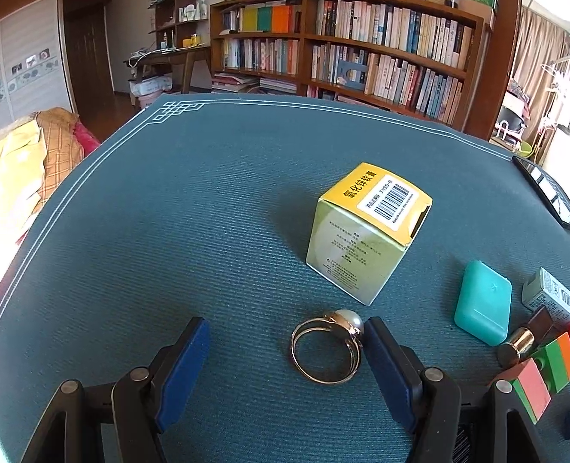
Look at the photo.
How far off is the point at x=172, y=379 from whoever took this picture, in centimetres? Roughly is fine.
7
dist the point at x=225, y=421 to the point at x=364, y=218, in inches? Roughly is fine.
4
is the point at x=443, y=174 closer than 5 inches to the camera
no
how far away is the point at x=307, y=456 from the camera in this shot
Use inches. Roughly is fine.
3
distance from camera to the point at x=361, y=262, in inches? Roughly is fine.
5
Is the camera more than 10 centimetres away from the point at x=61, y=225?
yes
